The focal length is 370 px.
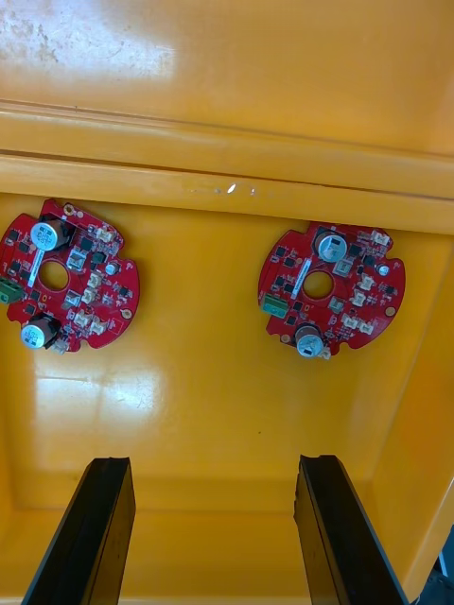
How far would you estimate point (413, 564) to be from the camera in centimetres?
26.5

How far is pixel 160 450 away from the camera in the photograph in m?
0.29

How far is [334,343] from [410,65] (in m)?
0.17

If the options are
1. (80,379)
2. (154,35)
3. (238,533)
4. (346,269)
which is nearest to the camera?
(154,35)

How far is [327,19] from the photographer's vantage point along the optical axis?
18.9 centimetres

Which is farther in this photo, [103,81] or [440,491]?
[440,491]

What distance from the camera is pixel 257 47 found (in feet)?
0.63

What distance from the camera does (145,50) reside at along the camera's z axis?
0.19 metres

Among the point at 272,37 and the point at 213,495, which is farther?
the point at 213,495

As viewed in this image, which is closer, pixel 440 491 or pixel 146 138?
pixel 146 138

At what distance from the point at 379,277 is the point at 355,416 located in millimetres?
122

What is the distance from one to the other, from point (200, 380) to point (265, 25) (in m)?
0.22

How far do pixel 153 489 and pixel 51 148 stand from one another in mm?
275

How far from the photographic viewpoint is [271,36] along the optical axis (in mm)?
191

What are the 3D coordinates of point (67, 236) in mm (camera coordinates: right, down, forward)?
(-87, -33, 213)

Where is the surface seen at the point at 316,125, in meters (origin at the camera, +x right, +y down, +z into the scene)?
(0.055, -0.095, 0.208)

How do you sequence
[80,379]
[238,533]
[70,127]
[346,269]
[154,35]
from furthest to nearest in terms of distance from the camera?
[238,533] → [80,379] → [346,269] → [154,35] → [70,127]

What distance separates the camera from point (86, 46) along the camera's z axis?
189mm

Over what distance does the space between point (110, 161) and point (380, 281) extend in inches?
6.79

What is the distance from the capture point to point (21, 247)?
0.731ft

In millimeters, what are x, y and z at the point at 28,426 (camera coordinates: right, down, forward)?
(-144, 101, 280)

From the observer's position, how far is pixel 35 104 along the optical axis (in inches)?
7.80
